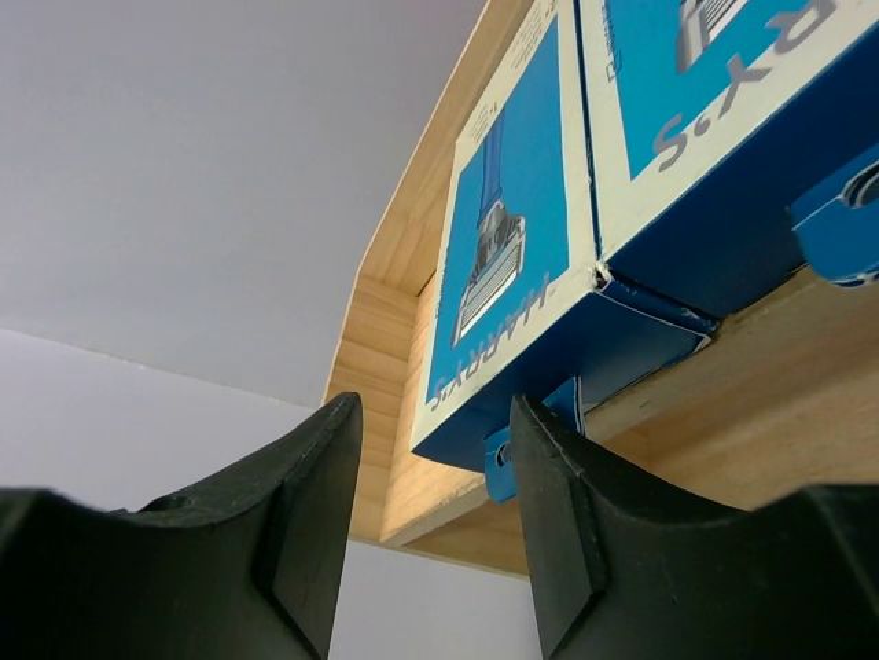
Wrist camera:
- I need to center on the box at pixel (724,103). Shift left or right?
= right
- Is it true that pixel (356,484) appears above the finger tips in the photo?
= no
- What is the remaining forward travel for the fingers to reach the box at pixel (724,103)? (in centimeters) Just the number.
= 0.6
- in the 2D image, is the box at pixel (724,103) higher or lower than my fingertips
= higher
